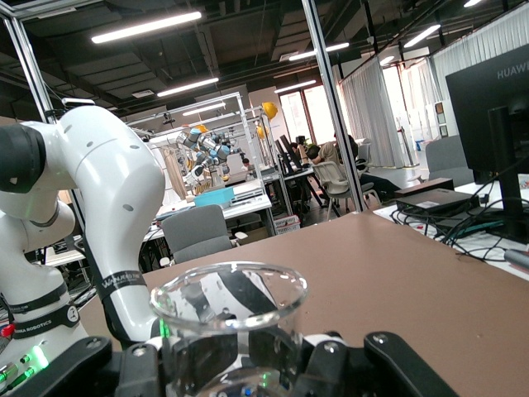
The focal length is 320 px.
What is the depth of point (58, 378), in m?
0.09
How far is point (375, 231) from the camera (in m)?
1.11
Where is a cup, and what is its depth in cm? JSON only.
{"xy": [252, 320], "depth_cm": 9.8}
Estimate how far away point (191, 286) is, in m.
0.13
